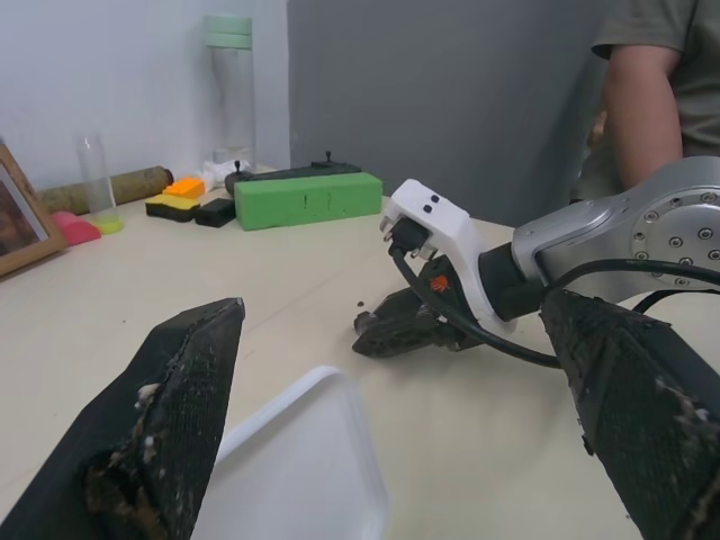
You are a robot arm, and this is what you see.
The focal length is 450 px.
Between the point at (x=322, y=385) and the point at (x=231, y=48), the one that lies farther from the camera is the point at (x=231, y=48).
The point at (x=560, y=93) sits deeper in the scene than the point at (x=599, y=348), by 29.6 in.
From where the picture was taken, the point at (x=709, y=279) is about 7.6 in away.
From the point at (x=701, y=269) to the point at (x=599, y=348) it is 6.3 in.
